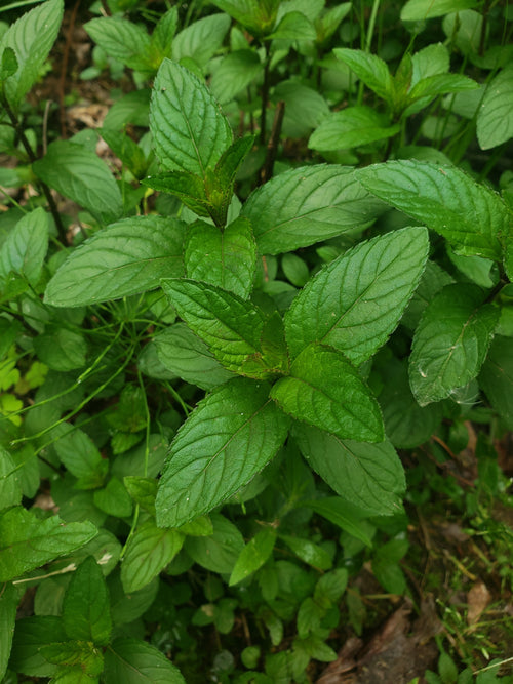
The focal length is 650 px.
Prompt: Am I right that the plant stem at (265, 93) is closer to the camera than the green leaf at (219, 450), or not?
Response: nope

Prompt: Which is closer to the camera if you compare the leaf pair at (303, 386) and the brown twig at (273, 144)? Reply in plain English.
Response: The leaf pair at (303, 386) and the brown twig at (273, 144) differ in depth, and the closer of them is the leaf pair.

Prompt: which is nearer, pixel (269, 354) or pixel (0, 505)
Reply in plain English.
Response: Looking at pixel (269, 354) and pixel (0, 505), the camera sits closer to pixel (269, 354).

Prompt: So how far is the green leaf at (219, 450) from the plant stem at (265, 93)? Round it. Reply in plain English.
Response: The distance from the green leaf at (219, 450) to the plant stem at (265, 93) is 19 centimetres.

Prompt: How long would a straight line from the brown twig at (273, 144) to pixel (382, 288) be? Round it. Reply in plain English.
Response: A straight line from the brown twig at (273, 144) to pixel (382, 288) would be 14 centimetres long.

Prompt: Please verify whether the lens is less than 11 centimetres from pixel (382, 288).
Response: nope

Prompt: I'm wondering how far pixel (120, 286) is from the leaf pair at (303, 386). Round it. Reply in plain English.
Response: The real-world distance between the leaf pair at (303, 386) and pixel (120, 286) is approximately 7 centimetres.

